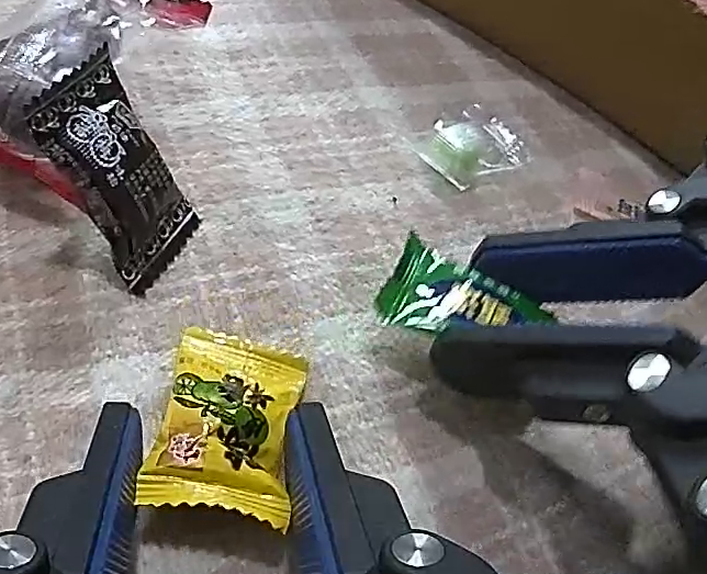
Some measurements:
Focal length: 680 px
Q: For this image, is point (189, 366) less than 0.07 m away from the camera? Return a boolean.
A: False
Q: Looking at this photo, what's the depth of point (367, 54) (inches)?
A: Its depth is about 8.8 in.
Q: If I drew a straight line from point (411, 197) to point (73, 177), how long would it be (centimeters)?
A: Straight line: 9.5 cm.
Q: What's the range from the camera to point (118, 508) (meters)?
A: I'd estimate 0.090 m.
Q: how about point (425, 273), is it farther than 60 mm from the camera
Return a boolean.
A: True
